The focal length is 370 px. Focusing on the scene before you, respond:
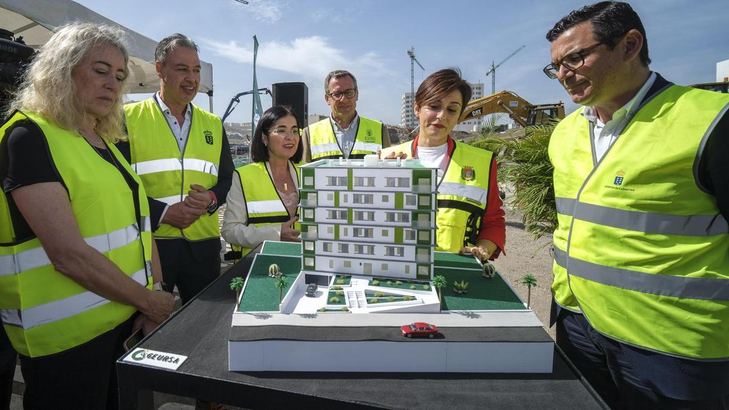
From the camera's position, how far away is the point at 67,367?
172 cm

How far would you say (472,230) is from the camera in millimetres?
2654

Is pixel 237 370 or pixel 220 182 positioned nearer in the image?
pixel 237 370

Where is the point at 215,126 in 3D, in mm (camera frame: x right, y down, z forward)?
(-1313, -695, 3246)

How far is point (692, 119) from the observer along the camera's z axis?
1.61m

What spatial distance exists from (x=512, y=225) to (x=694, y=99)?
9.03 meters

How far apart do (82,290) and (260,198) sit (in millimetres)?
1573

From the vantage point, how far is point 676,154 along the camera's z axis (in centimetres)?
159

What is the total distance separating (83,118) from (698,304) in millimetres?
3031

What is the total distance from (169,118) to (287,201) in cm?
117

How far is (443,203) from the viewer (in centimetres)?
260

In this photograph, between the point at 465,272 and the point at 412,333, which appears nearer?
the point at 412,333

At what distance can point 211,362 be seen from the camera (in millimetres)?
1466

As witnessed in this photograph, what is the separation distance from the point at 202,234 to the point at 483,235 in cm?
224

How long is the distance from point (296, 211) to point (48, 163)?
6.27 ft

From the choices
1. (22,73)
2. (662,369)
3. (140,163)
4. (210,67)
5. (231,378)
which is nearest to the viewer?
(231,378)

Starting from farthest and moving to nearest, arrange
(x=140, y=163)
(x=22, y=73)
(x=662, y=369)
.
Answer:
(x=140, y=163) → (x=22, y=73) → (x=662, y=369)

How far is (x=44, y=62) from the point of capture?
179cm

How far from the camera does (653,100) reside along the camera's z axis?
1.75 m

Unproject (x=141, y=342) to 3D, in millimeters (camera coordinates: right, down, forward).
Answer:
(-957, 589, 1581)

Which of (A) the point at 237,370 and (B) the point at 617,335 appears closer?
(A) the point at 237,370

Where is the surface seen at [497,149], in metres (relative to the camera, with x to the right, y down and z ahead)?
(3.08, -1.28, 8.55)

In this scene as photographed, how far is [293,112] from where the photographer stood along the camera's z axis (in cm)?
357
